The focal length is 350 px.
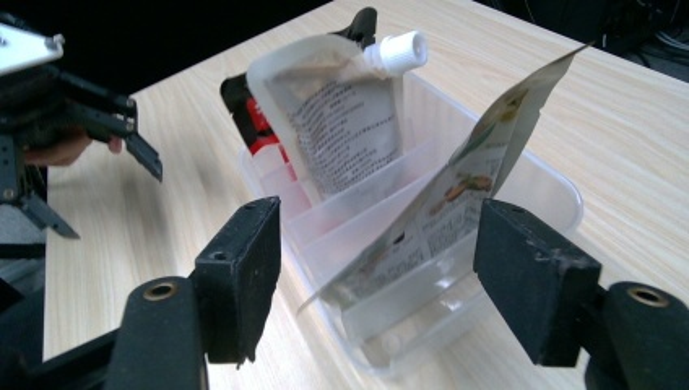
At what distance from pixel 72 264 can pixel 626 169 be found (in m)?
0.50

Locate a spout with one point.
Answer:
(342, 122)

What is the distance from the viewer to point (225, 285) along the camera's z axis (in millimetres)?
66

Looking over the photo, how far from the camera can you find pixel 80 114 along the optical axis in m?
0.28

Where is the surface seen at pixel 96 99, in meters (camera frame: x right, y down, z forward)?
(-0.205, -0.079, 0.291)

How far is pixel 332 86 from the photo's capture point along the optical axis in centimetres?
20.2

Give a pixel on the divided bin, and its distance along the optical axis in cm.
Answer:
[559,190], 19.2 cm

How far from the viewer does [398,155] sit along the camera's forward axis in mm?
260

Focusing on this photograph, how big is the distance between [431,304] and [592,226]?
0.446 ft

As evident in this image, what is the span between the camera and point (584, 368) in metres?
0.21

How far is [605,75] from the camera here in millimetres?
358

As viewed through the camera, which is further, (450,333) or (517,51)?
(517,51)

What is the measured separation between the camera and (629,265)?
0.24 meters

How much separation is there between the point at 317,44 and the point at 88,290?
300 mm

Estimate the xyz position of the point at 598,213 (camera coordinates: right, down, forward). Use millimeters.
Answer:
(194, 14, 267)

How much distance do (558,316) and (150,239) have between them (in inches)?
13.82

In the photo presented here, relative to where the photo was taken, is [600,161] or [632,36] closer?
[600,161]

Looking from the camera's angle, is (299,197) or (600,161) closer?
(299,197)

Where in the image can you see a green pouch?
[455, 202]

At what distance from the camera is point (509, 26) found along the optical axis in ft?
1.46
